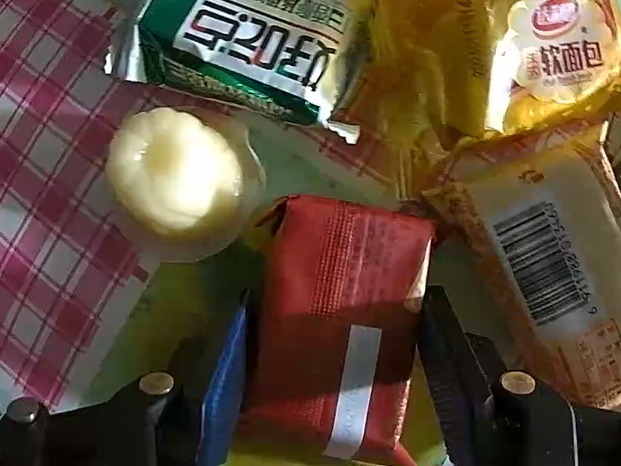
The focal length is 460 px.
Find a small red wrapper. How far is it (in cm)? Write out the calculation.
Location: (347, 268)
Opposite edges: (260, 316), (416, 341)
Span in pixels = √((416 − 260)² + (341 − 316)²) = 158 px
True span ≈ 3.9 cm
Depth = focal length × true span / span in pixels = 460 × 3.9 / 158 = 11.4 cm
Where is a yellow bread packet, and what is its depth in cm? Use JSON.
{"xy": [545, 219], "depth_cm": 11.4}
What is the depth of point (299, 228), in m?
0.111
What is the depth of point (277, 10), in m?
0.120
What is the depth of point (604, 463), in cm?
6.0
